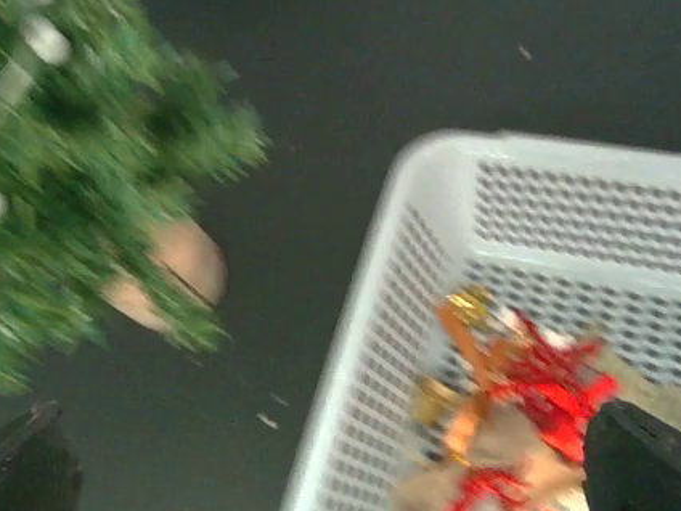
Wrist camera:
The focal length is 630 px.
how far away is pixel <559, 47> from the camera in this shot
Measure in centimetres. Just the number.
55.0
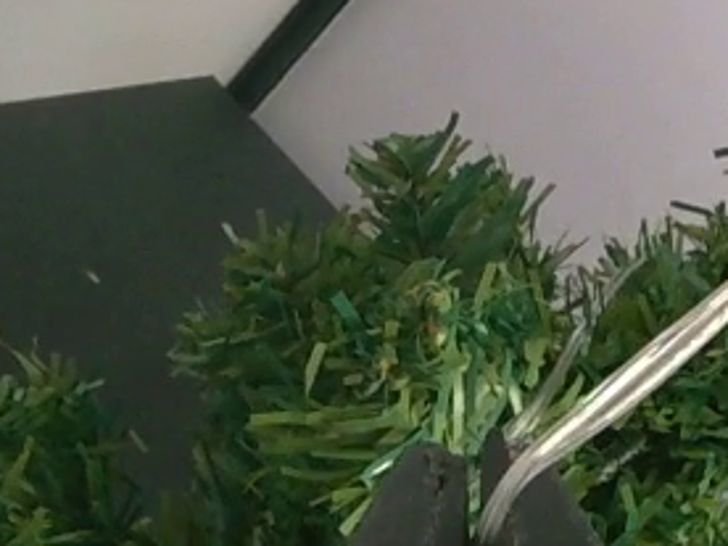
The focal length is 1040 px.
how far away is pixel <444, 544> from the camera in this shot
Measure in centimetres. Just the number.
7.8
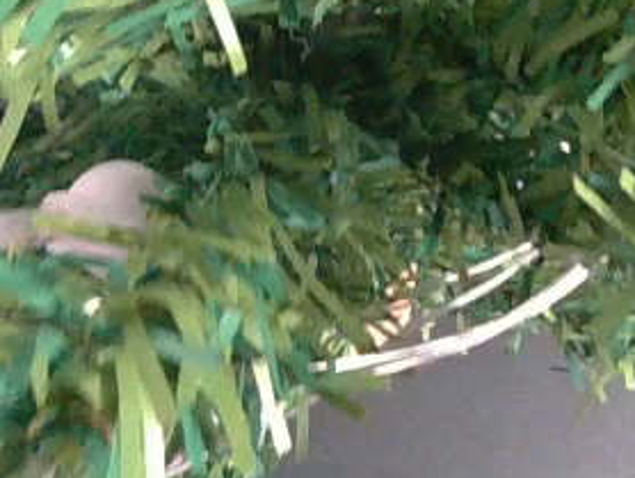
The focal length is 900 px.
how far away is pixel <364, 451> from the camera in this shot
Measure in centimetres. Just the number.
37.5
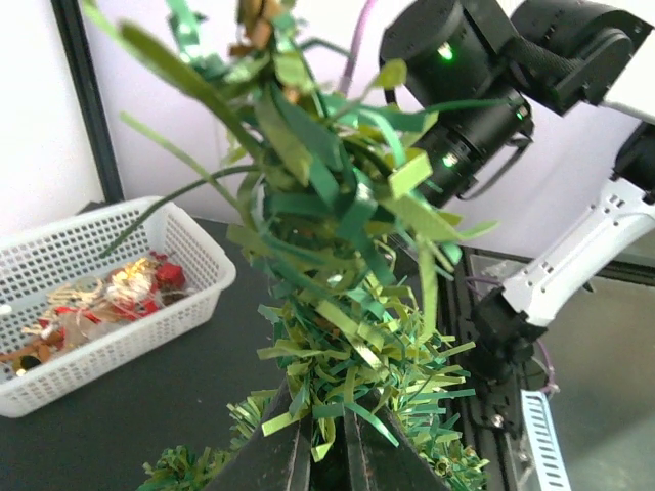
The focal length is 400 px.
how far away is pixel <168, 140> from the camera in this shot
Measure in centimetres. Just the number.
79.7
